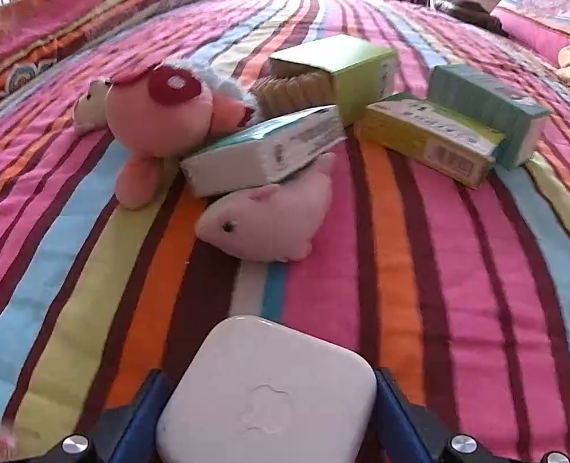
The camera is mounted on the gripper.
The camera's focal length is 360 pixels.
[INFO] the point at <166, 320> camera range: 13.4 cm
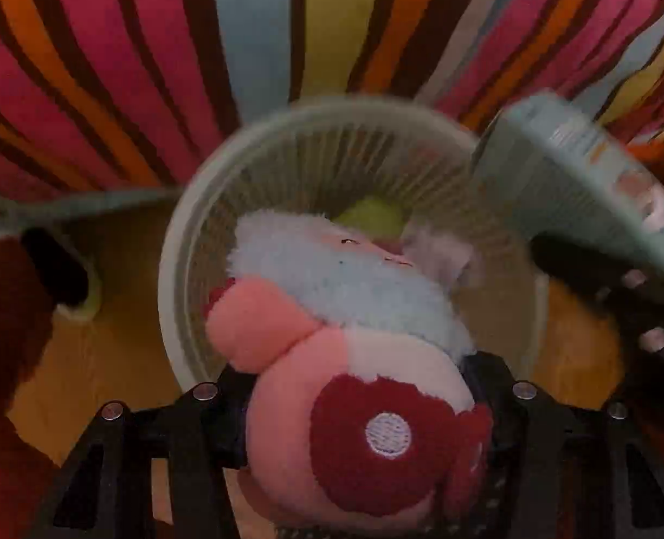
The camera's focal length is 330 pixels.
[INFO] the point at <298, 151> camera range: 21.7 cm
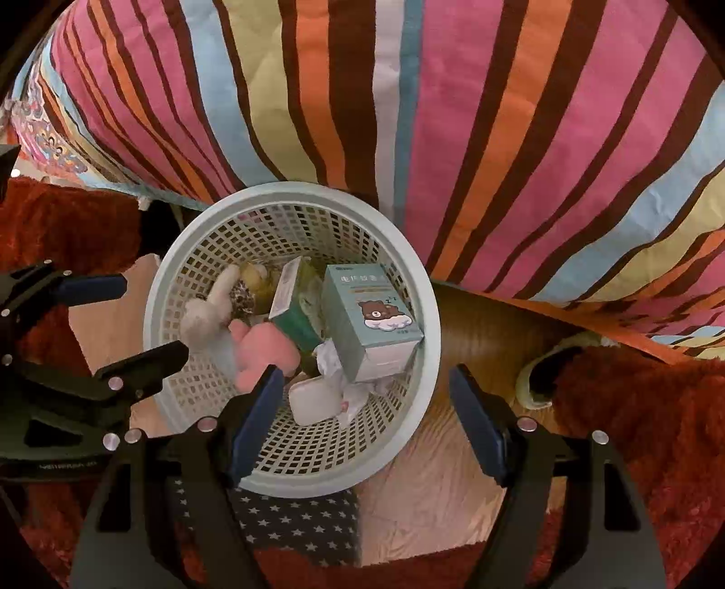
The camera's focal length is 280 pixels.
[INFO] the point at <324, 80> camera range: 9.9 cm
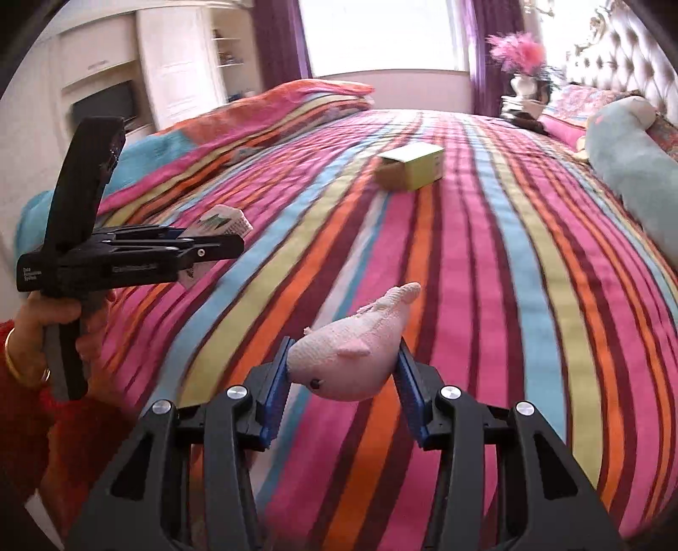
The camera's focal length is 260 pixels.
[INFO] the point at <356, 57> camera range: 200.1 cm
